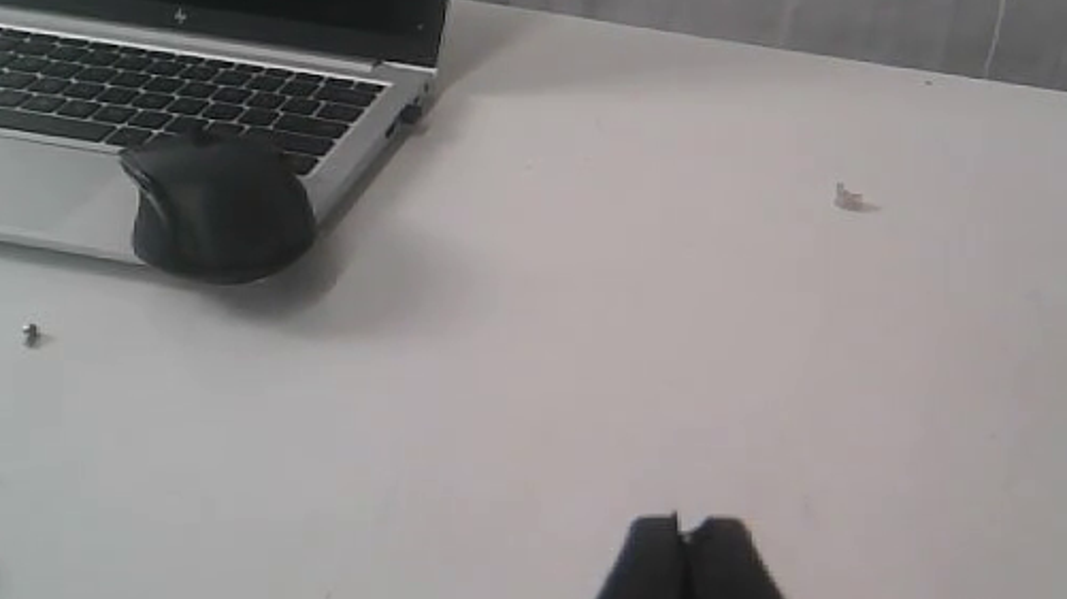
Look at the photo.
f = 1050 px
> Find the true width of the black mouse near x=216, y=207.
About 2.7 in.
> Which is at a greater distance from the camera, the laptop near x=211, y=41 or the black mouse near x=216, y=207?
The laptop.
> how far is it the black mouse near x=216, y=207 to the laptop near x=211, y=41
About 9.0 in.
